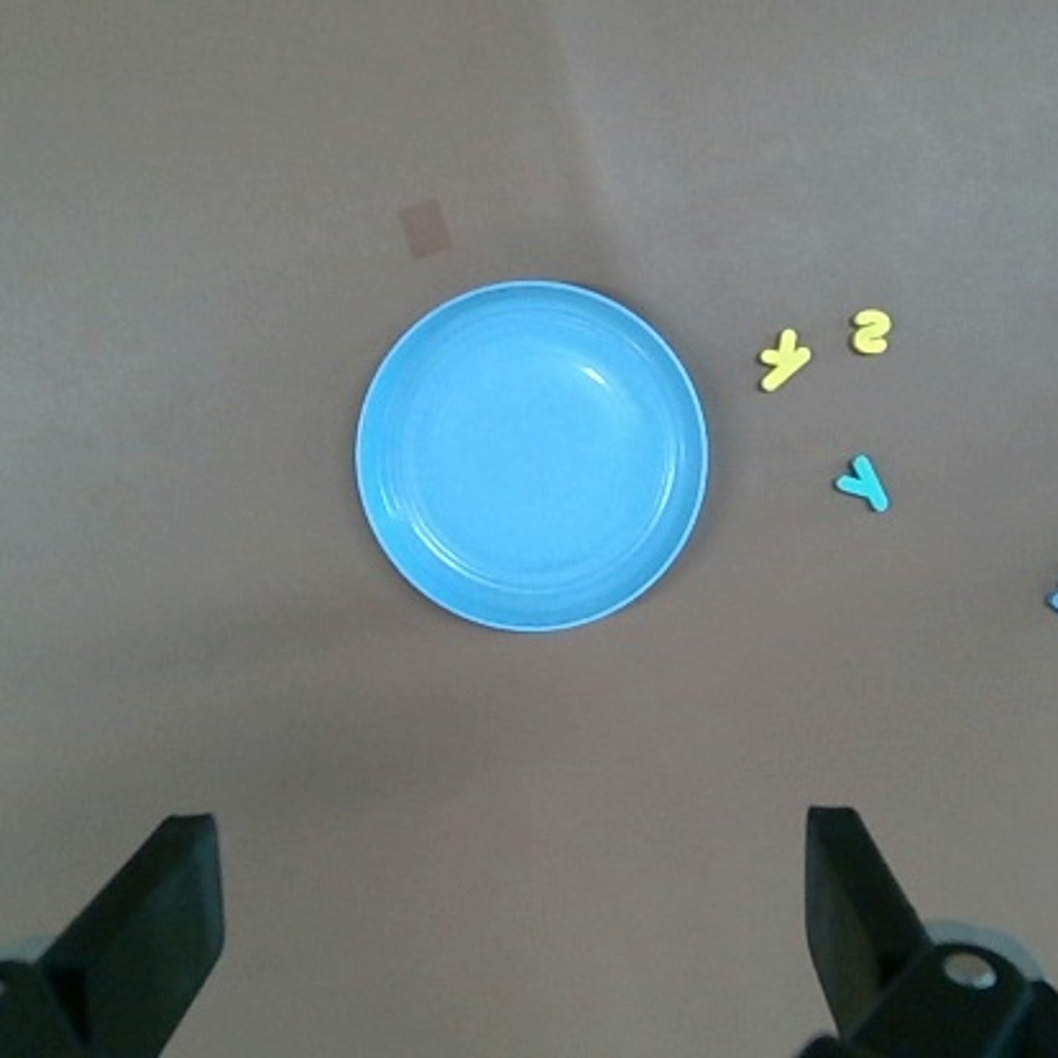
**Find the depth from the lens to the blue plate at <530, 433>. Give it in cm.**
Maybe 57.3 cm.

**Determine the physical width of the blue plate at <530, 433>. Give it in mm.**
My estimate is 197 mm.

